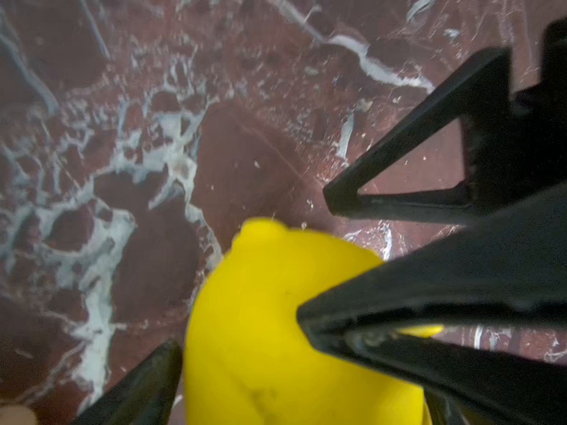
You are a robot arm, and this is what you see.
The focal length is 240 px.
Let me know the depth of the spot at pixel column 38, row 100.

14.2 centimetres.

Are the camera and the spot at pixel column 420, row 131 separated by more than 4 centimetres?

Yes.

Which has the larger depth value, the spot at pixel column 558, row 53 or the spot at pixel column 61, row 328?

The spot at pixel column 61, row 328.

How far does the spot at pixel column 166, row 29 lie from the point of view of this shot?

15.4 centimetres.

